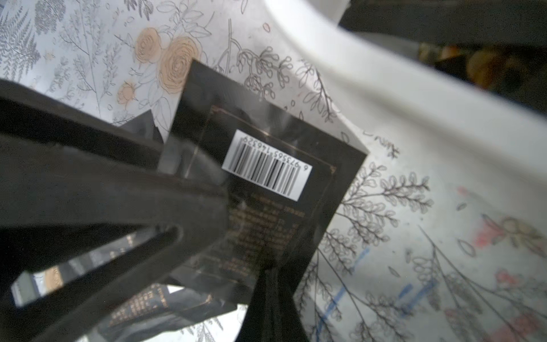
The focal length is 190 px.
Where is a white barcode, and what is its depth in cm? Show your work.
Position in the image: (253, 160)
Edge pixels: (228, 148), (305, 184)
Span in the image = sqrt((305 - 228)^2 + (184 - 148)^2) = 85 px
Physical span ≈ 3.5 cm
Distance = focal length * physical span / span in the image = 190 * 3.5 / 85 = 7.8 cm
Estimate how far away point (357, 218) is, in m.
0.087
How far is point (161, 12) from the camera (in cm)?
14.6
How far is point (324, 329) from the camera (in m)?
0.089
